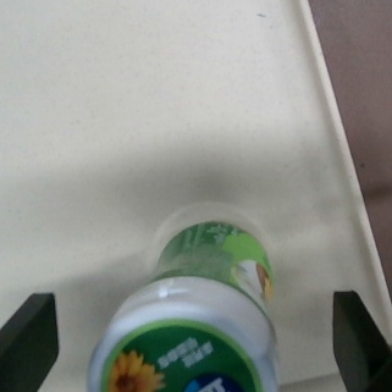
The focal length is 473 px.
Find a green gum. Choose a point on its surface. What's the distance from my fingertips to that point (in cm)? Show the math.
Where the fingertips would meet: pixel (199, 297), depth ≈ 15.5 cm
Green gum: pixel (199, 330), depth ≈ 12.8 cm
Forward = object depth - fingertip depth = 12.8 - 15.5 = -2.7 cm
Right of the fingertips ≈ 0.2 cm
Down from the fingertips ≈ 0.0 cm
Distance = √(forward² + right² + down²) = √((-2.7)² + 0.2² + 0.0²) = 2.7 cm
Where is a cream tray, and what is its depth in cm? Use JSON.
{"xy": [16, 61], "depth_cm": 21.0}
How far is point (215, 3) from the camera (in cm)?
20.0
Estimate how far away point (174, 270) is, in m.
0.152
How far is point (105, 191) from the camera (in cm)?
21.3
